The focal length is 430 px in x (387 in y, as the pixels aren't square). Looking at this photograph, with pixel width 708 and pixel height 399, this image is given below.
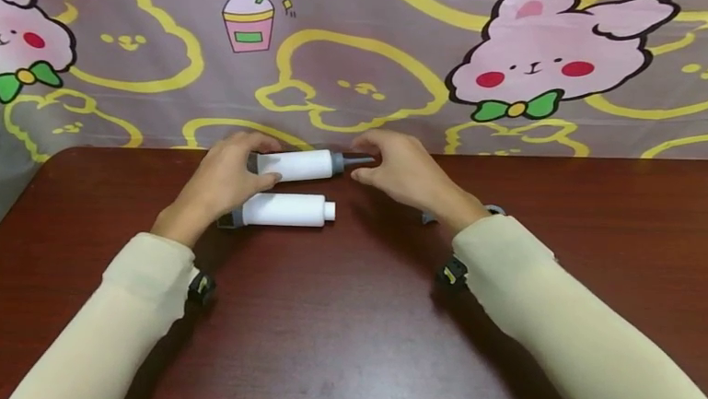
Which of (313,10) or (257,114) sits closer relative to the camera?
(313,10)

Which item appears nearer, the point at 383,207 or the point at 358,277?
the point at 358,277

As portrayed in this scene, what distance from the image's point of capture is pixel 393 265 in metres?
0.530

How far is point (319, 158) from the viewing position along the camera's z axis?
57.6cm

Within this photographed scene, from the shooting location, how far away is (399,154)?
44.9 centimetres

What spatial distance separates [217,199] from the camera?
43.0 centimetres

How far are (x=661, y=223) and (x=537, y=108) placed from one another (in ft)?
0.692

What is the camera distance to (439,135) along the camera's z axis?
23.16 inches

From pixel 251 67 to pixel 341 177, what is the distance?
0.205 m

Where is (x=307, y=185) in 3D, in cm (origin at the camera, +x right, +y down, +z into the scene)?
(-6.4, -2.2, 59.2)

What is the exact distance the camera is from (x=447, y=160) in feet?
2.119

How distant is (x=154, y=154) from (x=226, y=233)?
20.3 cm

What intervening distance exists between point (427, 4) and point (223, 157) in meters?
0.263

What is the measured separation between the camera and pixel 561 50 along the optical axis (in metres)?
0.458

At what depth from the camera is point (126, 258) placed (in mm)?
370

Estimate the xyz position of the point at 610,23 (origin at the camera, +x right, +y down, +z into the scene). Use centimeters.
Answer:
(24.1, -18.4, 41.4)

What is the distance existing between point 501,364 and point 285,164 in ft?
1.115

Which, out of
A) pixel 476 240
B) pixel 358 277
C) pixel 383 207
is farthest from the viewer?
pixel 383 207

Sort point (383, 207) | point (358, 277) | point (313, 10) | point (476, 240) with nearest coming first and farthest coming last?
point (476, 240) < point (313, 10) < point (358, 277) < point (383, 207)

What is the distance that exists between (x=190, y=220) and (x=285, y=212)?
0.135 meters

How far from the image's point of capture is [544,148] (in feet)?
1.999

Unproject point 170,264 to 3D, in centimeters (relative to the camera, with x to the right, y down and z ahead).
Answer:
(-16.2, 6.3, 37.8)
